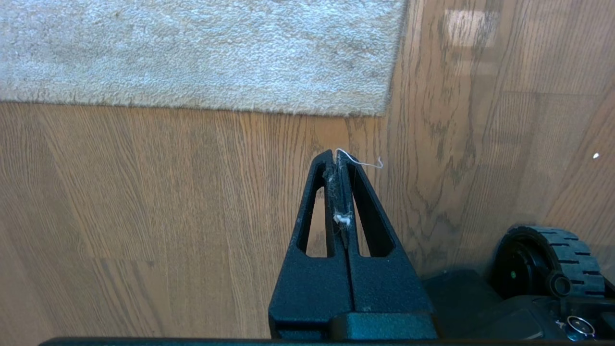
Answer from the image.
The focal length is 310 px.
Nearer to camera: the surface at 392,38, or the surface at 92,279?
Answer:
The surface at 392,38.
What's the range from the camera to the surface at 471,317 (cm)?
Answer:
34.7 cm.
How far does the camera sit from the surface at 592,242 (cm)?
Answer:
50.7 cm.
The surface at 392,38 from the surface at 471,317, distance (cm)?
Answer:
33.8 cm.
Is the gap between the camera and the surface at 470,24 smaller than 30 cm? (Y/N)
Answer:
N.
Distance from camera to the surface at 107,31: does it exceed 60 cm? (Y/N)
Answer:
N.
How far is the surface at 92,279 away from the surface at 424,80 (cm)?
Answer:
67.8 cm.
What's the camera's distance to the surface at 424,80 (cm)?
Answer:
40.6 cm.
